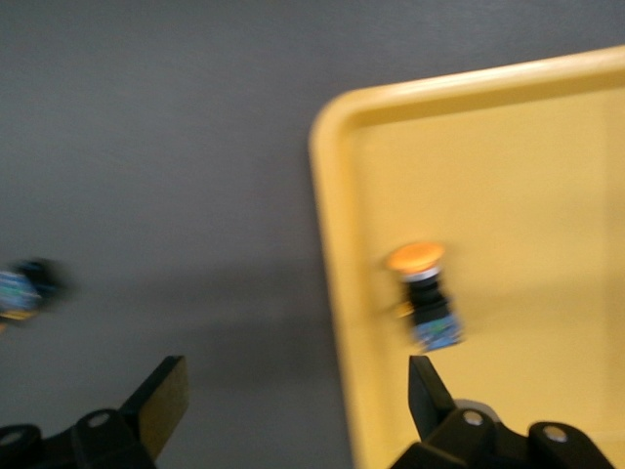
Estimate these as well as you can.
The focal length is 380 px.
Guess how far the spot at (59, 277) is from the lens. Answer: Roughly 34 centimeters.
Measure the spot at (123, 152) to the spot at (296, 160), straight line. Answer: Roughly 15 centimeters.
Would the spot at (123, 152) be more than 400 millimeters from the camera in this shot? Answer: Nope.
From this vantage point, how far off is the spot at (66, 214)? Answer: Roughly 33 centimeters.
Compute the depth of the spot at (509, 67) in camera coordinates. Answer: Roughly 25 centimeters.
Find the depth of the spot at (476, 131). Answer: Roughly 28 centimeters.
